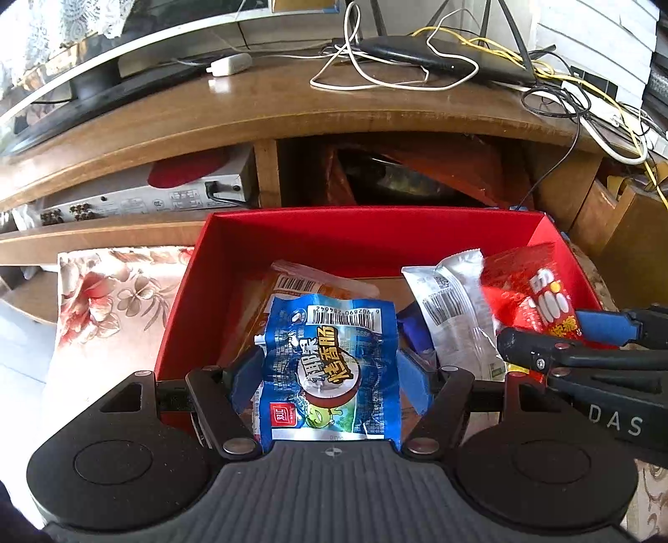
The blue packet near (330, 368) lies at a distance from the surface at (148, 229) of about 22.0 cm.
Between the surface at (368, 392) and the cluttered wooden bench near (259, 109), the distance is 21.3 cm.
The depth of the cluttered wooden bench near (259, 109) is 21.2 cm.
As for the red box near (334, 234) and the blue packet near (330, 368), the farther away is the red box.
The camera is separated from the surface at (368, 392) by 13.2 cm.
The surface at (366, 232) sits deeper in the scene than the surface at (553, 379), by 15.4 cm.
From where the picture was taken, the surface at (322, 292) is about 23.0 cm away.
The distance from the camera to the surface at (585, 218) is 34.2 cm.
